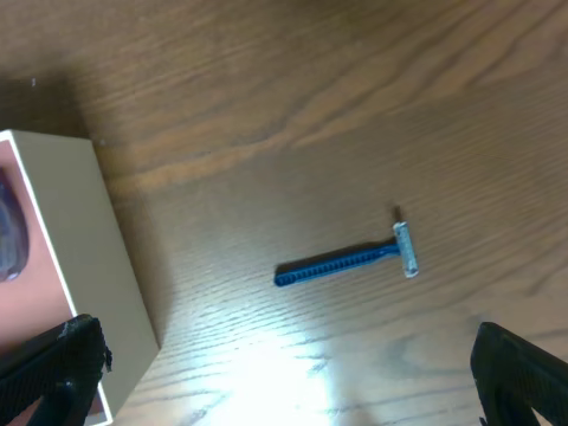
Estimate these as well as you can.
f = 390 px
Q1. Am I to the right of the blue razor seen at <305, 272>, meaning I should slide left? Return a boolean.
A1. False

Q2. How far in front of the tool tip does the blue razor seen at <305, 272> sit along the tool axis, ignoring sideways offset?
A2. 191 millimeters.

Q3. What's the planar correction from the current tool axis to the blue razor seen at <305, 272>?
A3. Right 17 millimeters, down 103 millimeters.

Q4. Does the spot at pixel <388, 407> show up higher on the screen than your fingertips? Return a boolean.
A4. False.

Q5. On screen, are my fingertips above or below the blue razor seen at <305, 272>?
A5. Below.

